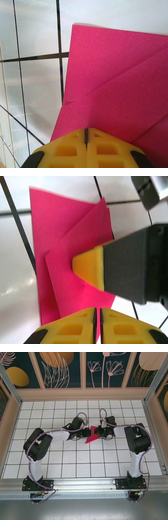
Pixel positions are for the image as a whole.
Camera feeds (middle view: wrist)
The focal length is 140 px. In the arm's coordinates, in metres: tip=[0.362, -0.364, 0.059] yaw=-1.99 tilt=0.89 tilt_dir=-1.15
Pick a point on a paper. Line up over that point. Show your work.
Paper: at (68, 237)
Spot straight below the gripper: (65, 305)
Error right in the image ≈ -0.001 m
Error up in the image ≈ 0.065 m
Image right, in the arm's axes = (cos(yaw), sin(yaw)) = (cos(-1.99), sin(-1.99)) = (-0.407, -0.913)
Image up, in the arm's axes = (-sin(yaw), cos(yaw)) = (0.913, -0.407)
Move = error right * image right + error up * image up = -0.001 * (-0.407, -0.913) + 0.065 * (0.913, -0.407) = (0.060, -0.026) m
Target = tip + move = (0.362, -0.364) + (0.060, -0.026) = (0.422, -0.390) m
Distance to move = sqrt(0.060^2 + (-0.026)^2) = 0.065 m
Lined up before moving (within 0.02 m)? 0.065 >= 0.02, so no
